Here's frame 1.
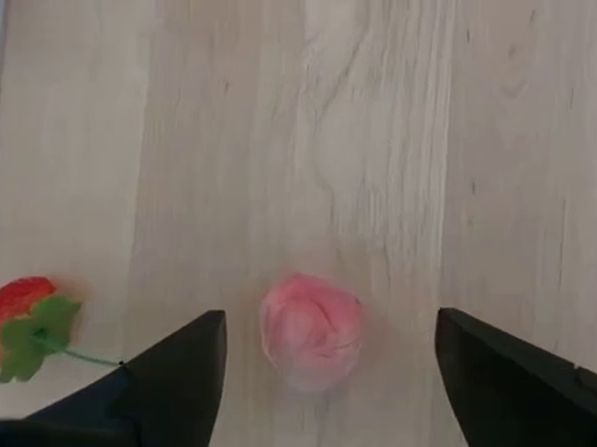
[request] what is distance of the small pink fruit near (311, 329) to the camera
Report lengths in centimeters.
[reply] About 11.3 centimeters.
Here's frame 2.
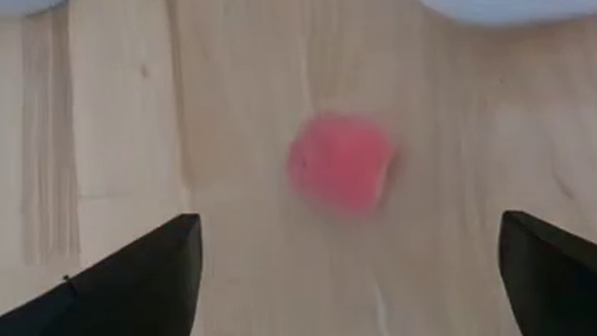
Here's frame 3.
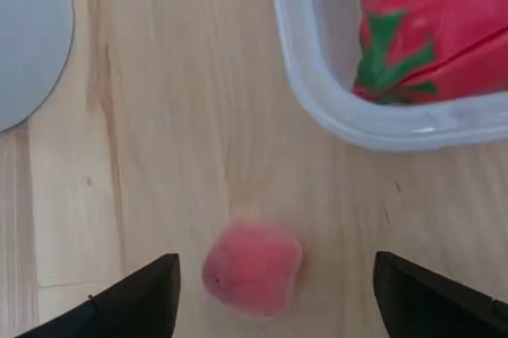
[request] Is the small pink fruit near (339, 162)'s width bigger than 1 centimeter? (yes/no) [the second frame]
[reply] Yes.
